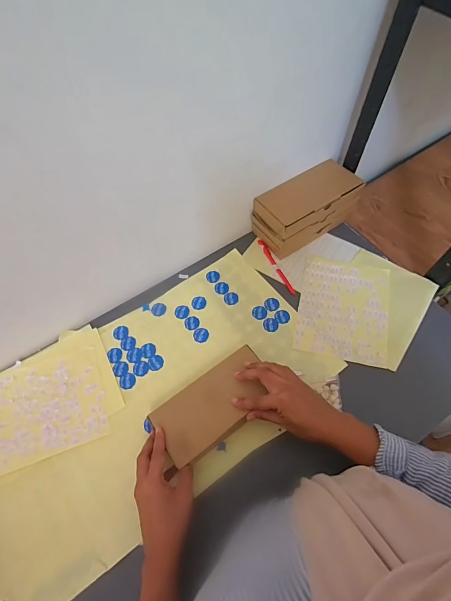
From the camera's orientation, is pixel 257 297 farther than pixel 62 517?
Yes

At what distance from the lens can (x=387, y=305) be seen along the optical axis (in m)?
0.606

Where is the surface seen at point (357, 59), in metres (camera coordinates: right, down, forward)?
(0.208, -0.380, 0.518)

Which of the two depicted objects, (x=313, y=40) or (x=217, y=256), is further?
(x=217, y=256)

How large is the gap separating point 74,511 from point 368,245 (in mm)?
708

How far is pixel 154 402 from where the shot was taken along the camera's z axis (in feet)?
1.776

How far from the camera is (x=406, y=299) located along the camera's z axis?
0.603 m

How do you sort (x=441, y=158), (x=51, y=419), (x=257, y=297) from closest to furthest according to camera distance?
(x=51, y=419) → (x=257, y=297) → (x=441, y=158)

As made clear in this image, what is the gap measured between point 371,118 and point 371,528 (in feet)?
1.890

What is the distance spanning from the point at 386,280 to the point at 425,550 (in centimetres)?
49.6

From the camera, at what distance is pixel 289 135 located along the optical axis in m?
0.613

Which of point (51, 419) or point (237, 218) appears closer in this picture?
point (51, 419)

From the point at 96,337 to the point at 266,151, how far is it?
1.556 feet

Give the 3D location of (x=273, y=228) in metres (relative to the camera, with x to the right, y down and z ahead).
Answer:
(0.090, -0.134, 0.614)

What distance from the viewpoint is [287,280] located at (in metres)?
0.640

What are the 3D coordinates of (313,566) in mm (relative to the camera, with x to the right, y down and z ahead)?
(61, 184, 226)

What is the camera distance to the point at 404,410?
59.9cm

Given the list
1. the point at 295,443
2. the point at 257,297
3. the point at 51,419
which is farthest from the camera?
the point at 257,297

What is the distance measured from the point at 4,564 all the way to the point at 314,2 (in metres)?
0.894

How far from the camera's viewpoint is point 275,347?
1.916ft

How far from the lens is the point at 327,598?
8.14 inches

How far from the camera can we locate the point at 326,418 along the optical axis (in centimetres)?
42.9

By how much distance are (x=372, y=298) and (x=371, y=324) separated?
0.052 metres
